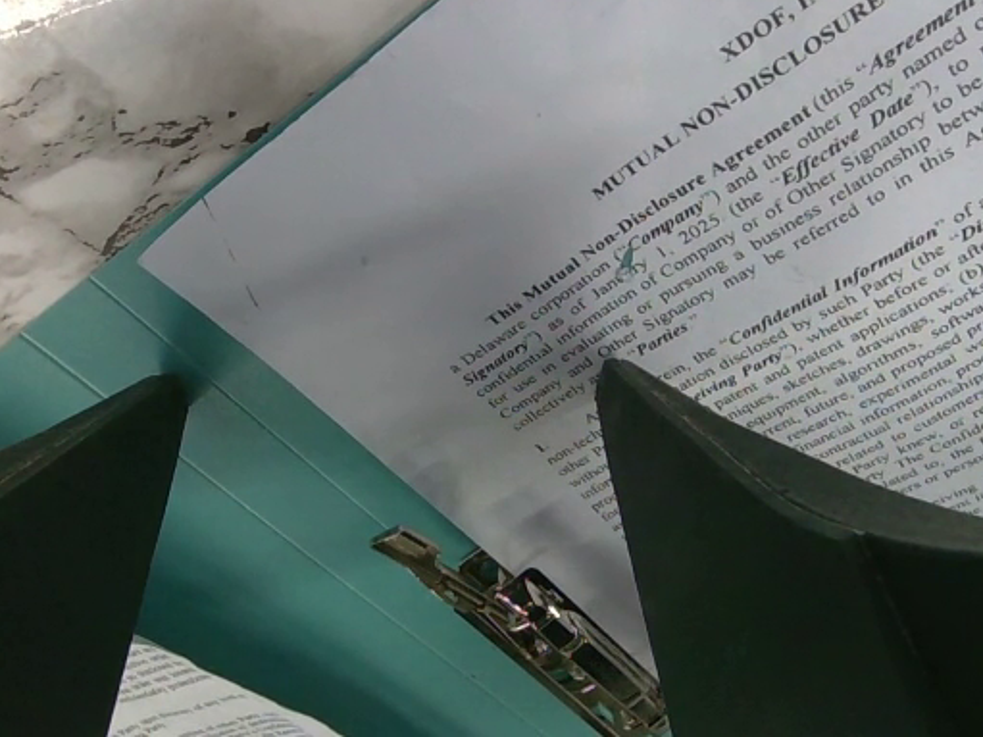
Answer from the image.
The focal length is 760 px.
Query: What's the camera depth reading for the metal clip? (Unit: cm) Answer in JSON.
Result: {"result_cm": 18.9}
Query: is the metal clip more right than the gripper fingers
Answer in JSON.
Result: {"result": true}
